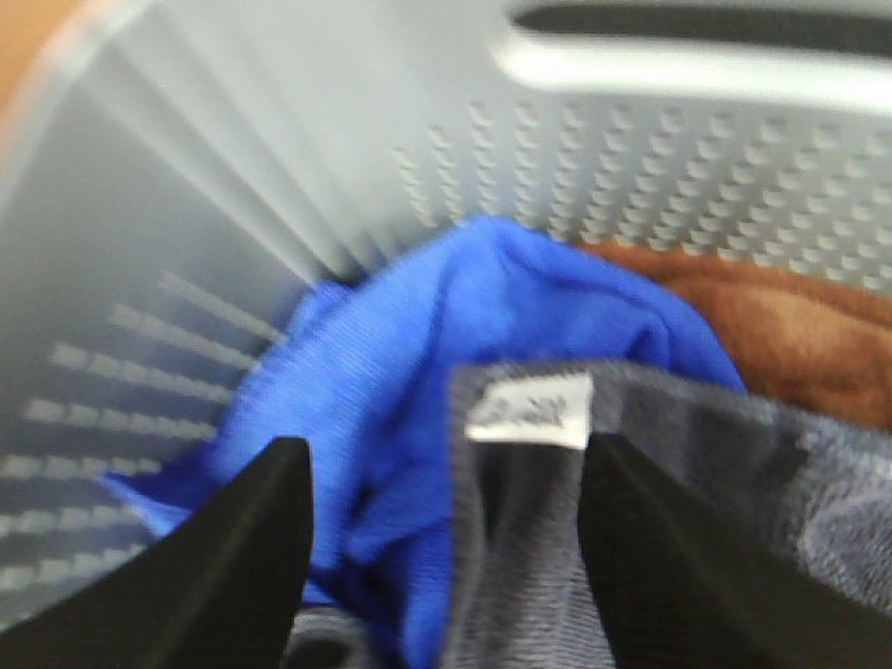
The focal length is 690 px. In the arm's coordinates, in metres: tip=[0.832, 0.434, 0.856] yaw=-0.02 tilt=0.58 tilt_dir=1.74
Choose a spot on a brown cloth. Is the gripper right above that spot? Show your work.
Brown cloth: at (795, 326)
Going straight down, the gripper lands at: (456, 477)
Error right in the picture ≈ 0.090 m
Error up in the picture ≈ 0.040 m
Picture right, in the arm's axes = (cos(yaw), sin(yaw)) = (cos(-0.02), sin(-0.02)) = (1.000, -0.020)
Picture up, in the arm's axes = (-sin(yaw), cos(yaw)) = (0.020, 1.000)
Move = error right × picture right + error up × picture up = 0.090 × (1.000, -0.020) + 0.040 × (0.020, 1.000) = (0.091, 0.038) m
Target = tip + move = (0.832, 0.434) + (0.091, 0.038) = (0.923, 0.472) m
Length of the move = √(0.091² + 0.038²) = 0.099 m
Lined up (within 0.02 m)? 0.099 ≥ 0.02, so no
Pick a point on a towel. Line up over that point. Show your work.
Towel: at (753, 481)
Going straight down, the gripper lands at: (456, 477)
Error right in the picture ≈ 0.065 m
Error up in the picture ≈ -0.001 m
Picture right, in the arm's axes = (cos(yaw), sin(yaw)) = (cos(-0.02), sin(-0.02)) = (1.000, -0.020)
Picture up, in the arm's axes = (-sin(yaw), cos(yaw)) = (0.020, 1.000)
Move = error right × picture right + error up × picture up = 0.065 × (1.000, -0.020) + (-0.001) × (0.020, 1.000) = (0.065, -0.002) m
Target = tip + move = (0.832, 0.434) + (0.065, -0.002) = (0.897, 0.432) m
Length of the move = √(0.065² + (-0.002)²) = 0.065 m
Lined up to begin with (within 0.02 m)? 0.065 ≥ 0.02, so no
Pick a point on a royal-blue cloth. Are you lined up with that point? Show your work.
Royal-blue cloth: at (420, 350)
Going straight down, the gripper lands at: (456, 477)
Error right in the picture ≈ -0.012 m
Error up in the picture ≈ 0.032 m
Picture right, in the arm's axes = (cos(yaw), sin(yaw)) = (cos(-0.02), sin(-0.02)) = (1.000, -0.020)
Picture up, in the arm's axes = (-sin(yaw), cos(yaw)) = (0.020, 1.000)
Move = error right × picture right + error up × picture up = -0.012 × (1.000, -0.020) + 0.032 × (0.020, 1.000) = (-0.011, 0.032) m
Target = tip + move = (0.832, 0.434) + (-0.011, 0.032) = (0.821, 0.466) m
Length of the move = √((-0.011)² + 0.032²) = 0.034 m
Lined up (within 0.02 m)? 0.034 ≥ 0.02, so no
